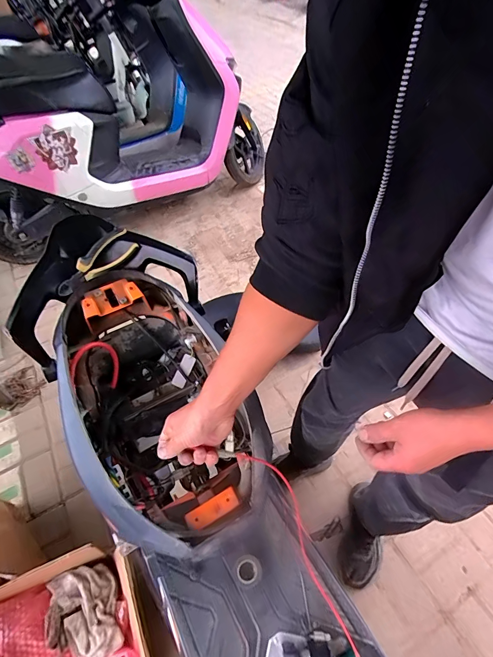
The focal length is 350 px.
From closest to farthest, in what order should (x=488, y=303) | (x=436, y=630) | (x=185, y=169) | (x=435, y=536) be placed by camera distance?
(x=488, y=303) < (x=436, y=630) < (x=435, y=536) < (x=185, y=169)

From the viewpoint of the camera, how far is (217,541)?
0.556 meters

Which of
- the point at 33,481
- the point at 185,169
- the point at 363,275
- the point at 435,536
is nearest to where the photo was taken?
the point at 363,275

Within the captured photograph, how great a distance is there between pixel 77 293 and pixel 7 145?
1328 mm

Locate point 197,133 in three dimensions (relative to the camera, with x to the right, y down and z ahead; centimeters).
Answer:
(-30.1, -119.7, 212.8)

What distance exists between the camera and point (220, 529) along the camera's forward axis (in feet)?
1.845

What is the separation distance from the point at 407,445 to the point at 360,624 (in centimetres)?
48.3

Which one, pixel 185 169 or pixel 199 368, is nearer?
pixel 199 368

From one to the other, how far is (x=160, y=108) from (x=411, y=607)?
8.902 feet

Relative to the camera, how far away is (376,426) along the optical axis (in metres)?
0.415

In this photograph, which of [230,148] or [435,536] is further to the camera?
[230,148]

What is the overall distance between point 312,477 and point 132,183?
163.0 centimetres

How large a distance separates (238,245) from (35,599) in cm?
163.4

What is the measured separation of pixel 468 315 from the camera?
42.7 centimetres

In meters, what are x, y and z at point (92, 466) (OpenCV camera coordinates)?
(-0.236, 0.213, 0.532)

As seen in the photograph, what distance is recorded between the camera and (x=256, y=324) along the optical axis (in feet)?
1.275

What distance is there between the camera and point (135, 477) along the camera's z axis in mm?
579

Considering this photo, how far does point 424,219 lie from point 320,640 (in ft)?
2.395

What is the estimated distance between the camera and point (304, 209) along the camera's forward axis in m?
0.280

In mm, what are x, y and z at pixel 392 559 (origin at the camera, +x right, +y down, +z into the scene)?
(399, 631, 946)

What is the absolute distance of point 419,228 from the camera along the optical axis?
22.8 cm

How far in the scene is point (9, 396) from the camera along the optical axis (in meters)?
1.304

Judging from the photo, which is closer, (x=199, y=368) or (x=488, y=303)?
(x=488, y=303)
